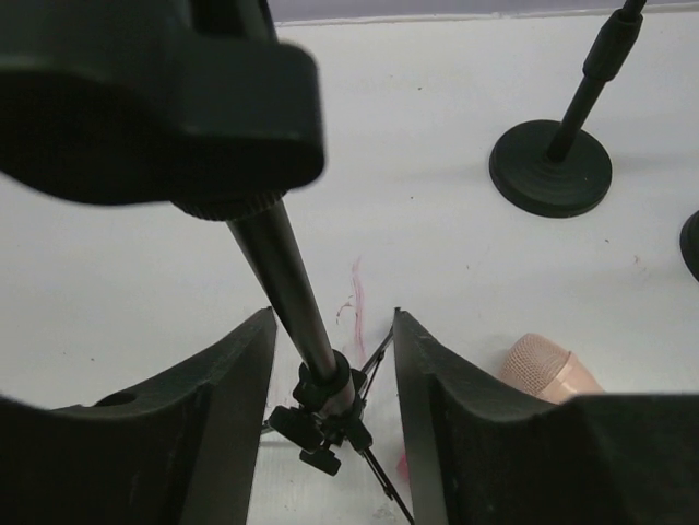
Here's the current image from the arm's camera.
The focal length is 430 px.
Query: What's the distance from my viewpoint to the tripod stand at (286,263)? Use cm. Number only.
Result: 9.0
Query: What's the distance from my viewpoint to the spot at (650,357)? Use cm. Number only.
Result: 32.0
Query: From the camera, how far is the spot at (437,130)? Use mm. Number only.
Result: 440
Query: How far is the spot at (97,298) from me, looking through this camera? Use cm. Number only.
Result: 36.6
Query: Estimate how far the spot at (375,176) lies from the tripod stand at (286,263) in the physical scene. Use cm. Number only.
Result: 33.8
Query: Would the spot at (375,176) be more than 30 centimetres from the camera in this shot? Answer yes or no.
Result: Yes.
